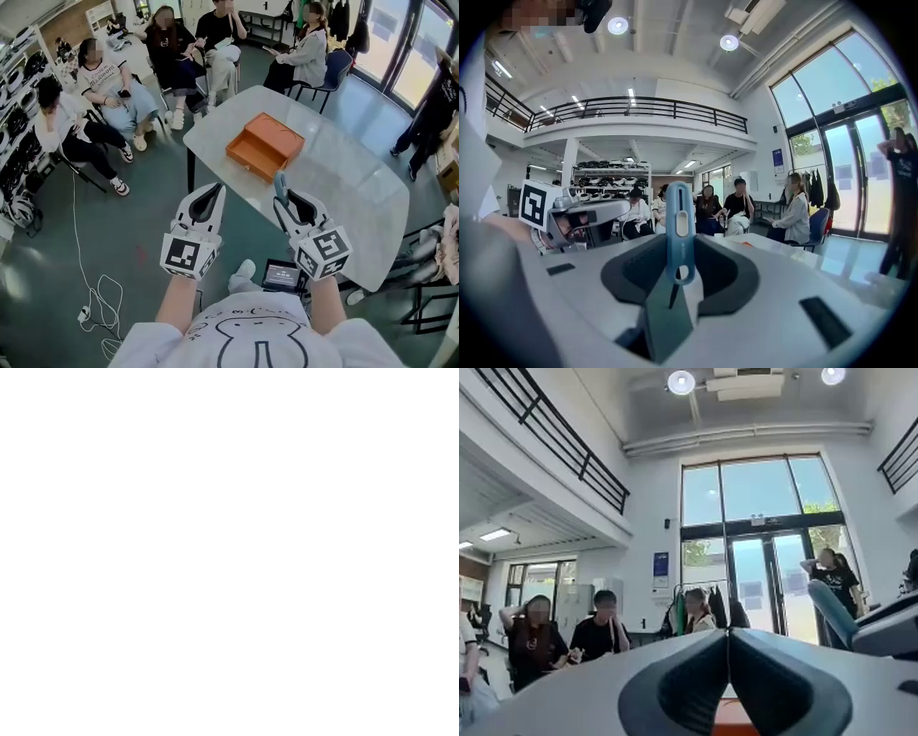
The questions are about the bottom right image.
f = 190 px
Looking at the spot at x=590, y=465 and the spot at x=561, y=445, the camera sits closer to the spot at x=561, y=445.
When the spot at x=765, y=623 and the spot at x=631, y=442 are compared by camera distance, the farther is the spot at x=631, y=442.
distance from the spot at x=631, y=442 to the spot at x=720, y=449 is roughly 167 centimetres
